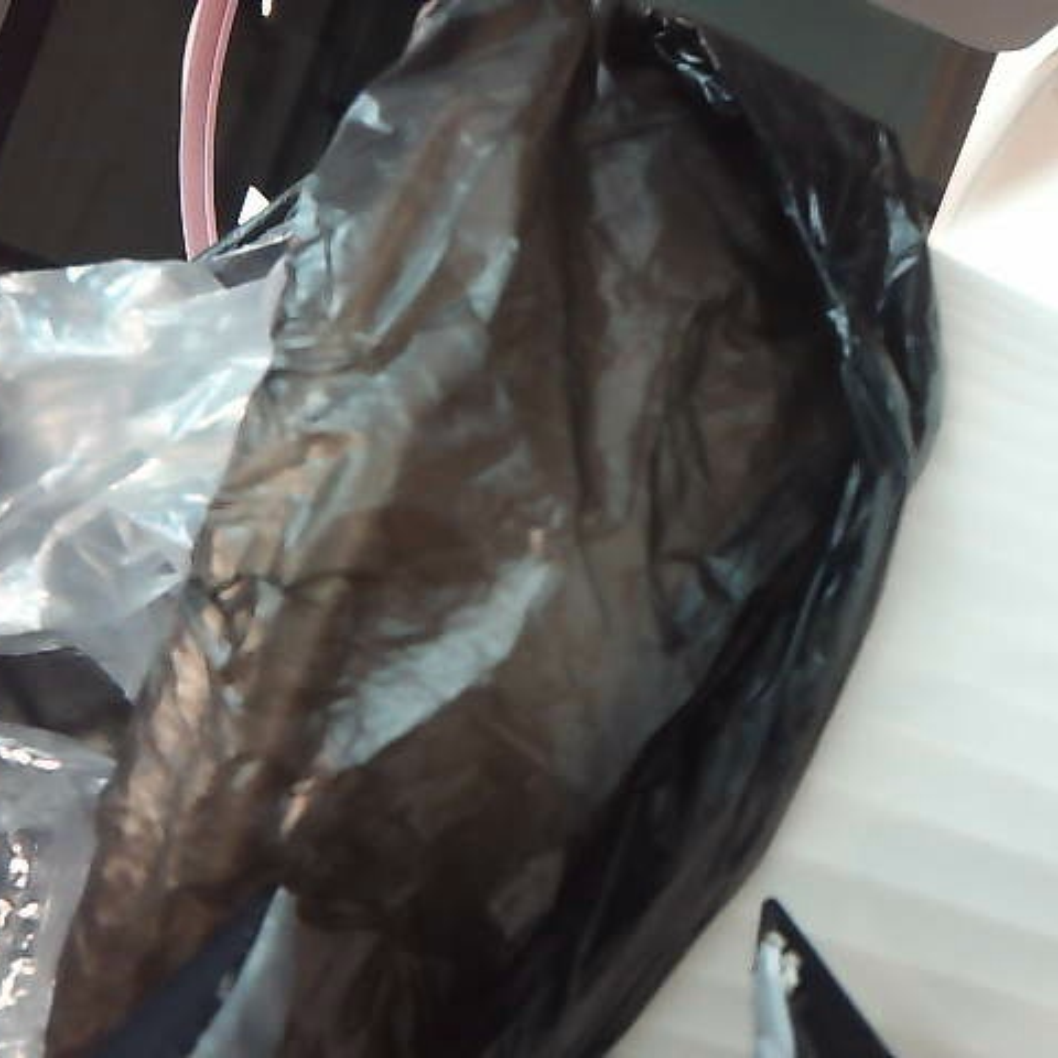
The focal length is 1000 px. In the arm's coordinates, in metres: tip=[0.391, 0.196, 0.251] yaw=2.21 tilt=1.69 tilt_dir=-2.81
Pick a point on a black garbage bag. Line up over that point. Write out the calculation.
Black garbage bag: pixel (549, 527)
Going straight down, the gripper lands at: (520, 916)
Error right in the image ≈ 0.033 m
Error up in the image ≈ 0.014 m
Image right, in the arm's axes = (cos(yaw), sin(yaw)) = (cos(2.21), sin(2.21)) = (-0.597, 0.803)
Image up, in the arm's axes = (-sin(yaw), cos(yaw)) = (-0.803, -0.597)
Move = error right × image right + error up × image up = 0.033 × (-0.597, 0.803) + 0.014 × (-0.803, -0.597) = (-0.031, 0.018) m
Target = tip + move = (0.391, 0.196) + (-0.031, 0.018) = (0.360, 0.214) m
Length of the move = √((-0.031)² + 0.018²) = 0.036 m
Lined up to begin with (within 0.02 m)? 0.036 ≥ 0.02, so no
